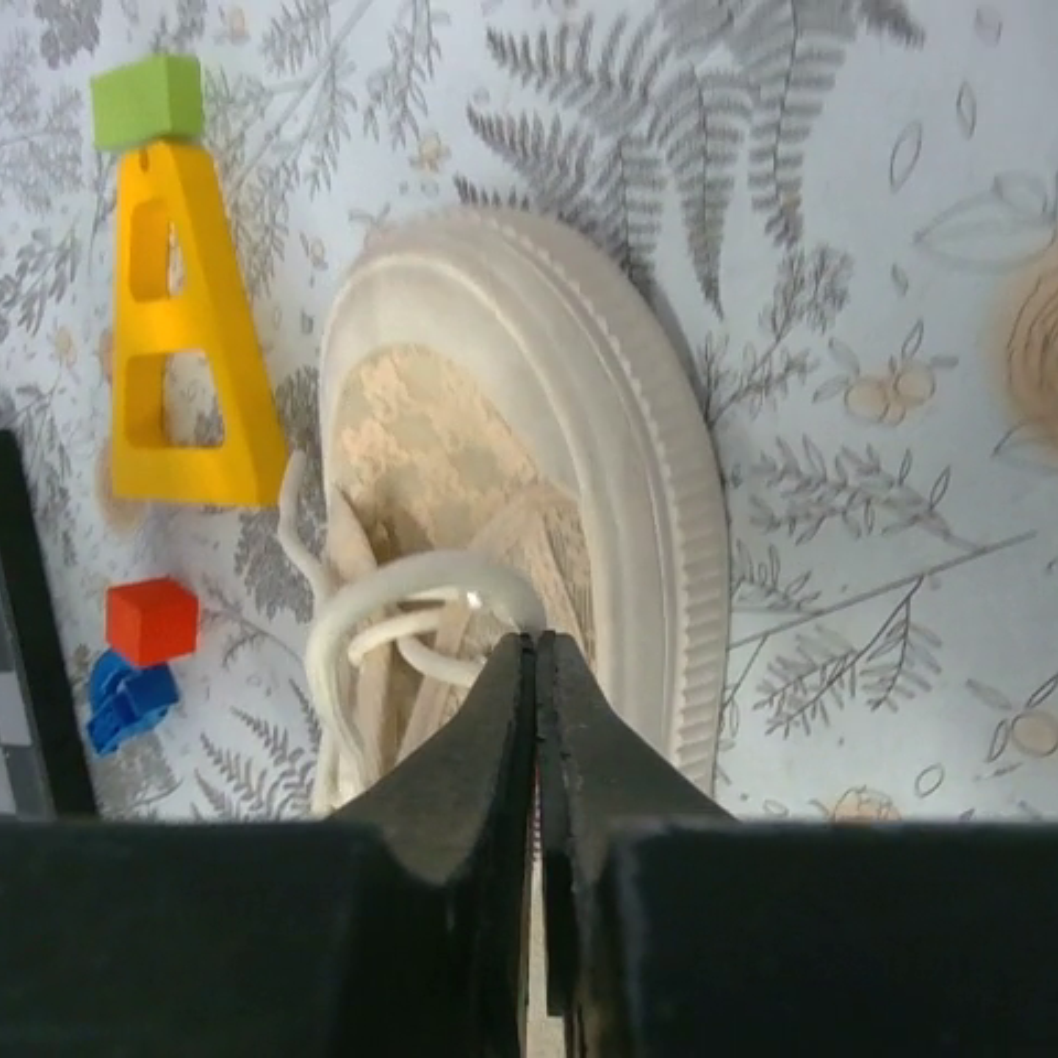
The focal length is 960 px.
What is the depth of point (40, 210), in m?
0.409
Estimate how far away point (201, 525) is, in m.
0.369
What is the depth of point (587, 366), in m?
0.205
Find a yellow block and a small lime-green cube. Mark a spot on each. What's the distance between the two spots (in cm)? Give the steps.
Yellow block: pixel (195, 320), depth ≈ 32.5 cm
Small lime-green cube: pixel (148, 98), depth ≈ 32.5 cm
Gap across the image ≈ 7.8 cm
Depth gap = 32.5 − 32.5 = 0.0 cm
Distance = √(gap across the image² + depth gap²) = √(7.8² + 0.0²) = 7.8 cm
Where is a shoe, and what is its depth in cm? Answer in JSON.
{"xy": [519, 463], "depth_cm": 20.7}
